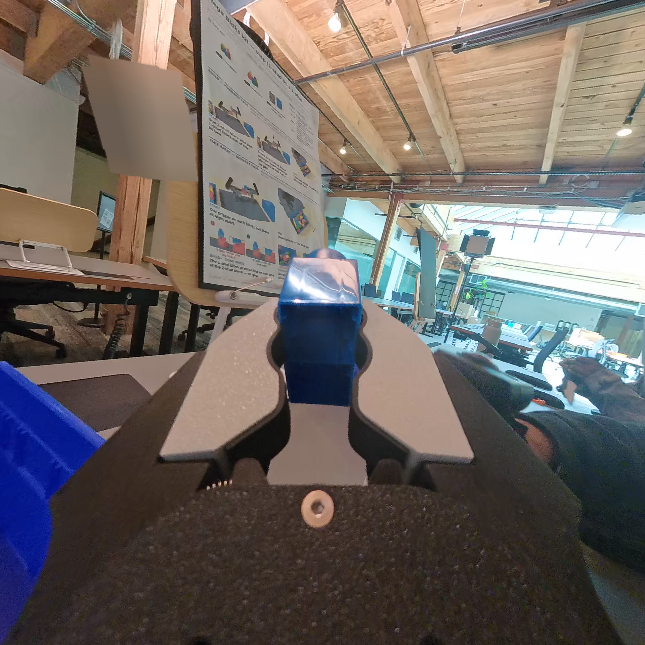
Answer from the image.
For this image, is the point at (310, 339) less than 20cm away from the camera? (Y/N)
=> Y
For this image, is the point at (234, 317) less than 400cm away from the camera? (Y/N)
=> Y
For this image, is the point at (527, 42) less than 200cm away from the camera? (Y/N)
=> N
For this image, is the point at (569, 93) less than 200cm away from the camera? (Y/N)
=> N
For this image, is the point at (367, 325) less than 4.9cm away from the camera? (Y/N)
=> N
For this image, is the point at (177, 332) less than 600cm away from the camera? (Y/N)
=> Y
